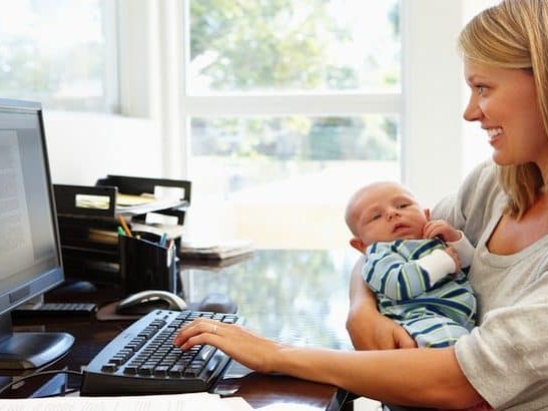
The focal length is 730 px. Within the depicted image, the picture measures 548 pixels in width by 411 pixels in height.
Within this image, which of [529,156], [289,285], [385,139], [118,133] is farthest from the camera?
[385,139]

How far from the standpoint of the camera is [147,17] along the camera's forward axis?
3.15 meters

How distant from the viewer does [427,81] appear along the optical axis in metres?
3.04

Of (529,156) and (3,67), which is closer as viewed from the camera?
(529,156)

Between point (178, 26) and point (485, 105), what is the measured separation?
239 cm

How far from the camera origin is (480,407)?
1.10m

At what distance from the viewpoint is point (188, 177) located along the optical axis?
3.46 meters

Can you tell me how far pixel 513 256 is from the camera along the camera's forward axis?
1251 millimetres

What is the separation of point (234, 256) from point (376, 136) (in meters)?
1.10

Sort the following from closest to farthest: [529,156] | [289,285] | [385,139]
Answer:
[529,156] → [289,285] → [385,139]

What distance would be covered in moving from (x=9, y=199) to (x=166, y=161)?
2.06m

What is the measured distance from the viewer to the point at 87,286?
1928mm

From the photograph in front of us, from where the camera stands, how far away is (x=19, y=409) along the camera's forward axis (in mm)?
976

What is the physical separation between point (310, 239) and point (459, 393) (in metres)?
2.35

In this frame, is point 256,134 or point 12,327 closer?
point 12,327

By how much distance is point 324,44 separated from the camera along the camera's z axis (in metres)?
3.31

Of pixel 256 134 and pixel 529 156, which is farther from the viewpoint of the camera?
pixel 256 134

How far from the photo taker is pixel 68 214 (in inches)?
75.4

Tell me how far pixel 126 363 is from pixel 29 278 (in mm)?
375

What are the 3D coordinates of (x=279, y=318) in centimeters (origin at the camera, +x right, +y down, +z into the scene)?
(1, 25, 165)

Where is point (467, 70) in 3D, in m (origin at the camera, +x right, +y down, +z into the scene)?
(0.33, -0.23, 1.25)

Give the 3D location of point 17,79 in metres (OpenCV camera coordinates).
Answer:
(-0.79, -0.39, 2.26)

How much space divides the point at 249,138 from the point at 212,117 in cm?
20
